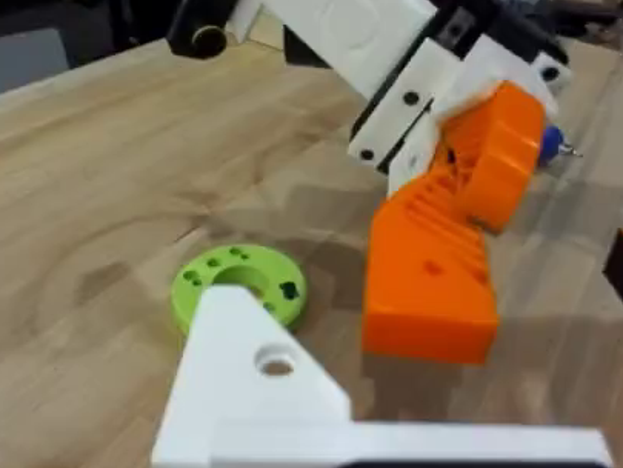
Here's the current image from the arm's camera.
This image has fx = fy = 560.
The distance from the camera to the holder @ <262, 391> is 10.5 centimeters.
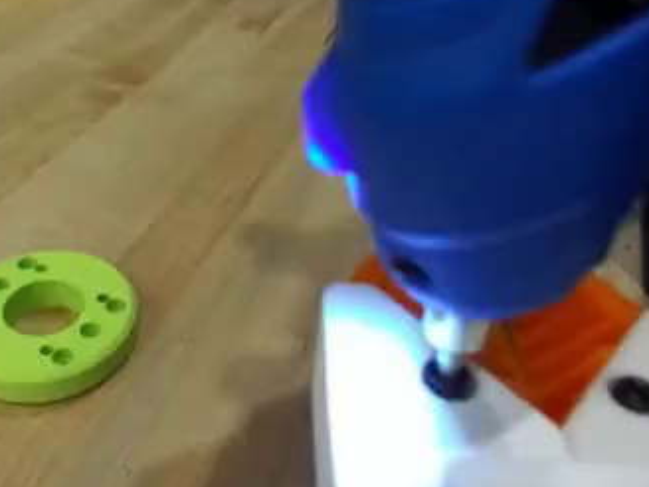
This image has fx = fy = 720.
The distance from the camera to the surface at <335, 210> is 47.0 centimeters.
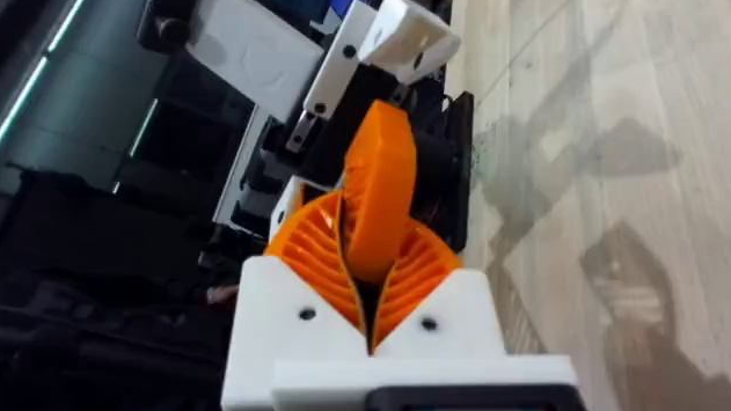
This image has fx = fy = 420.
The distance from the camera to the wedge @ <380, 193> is 16.9 centimeters.
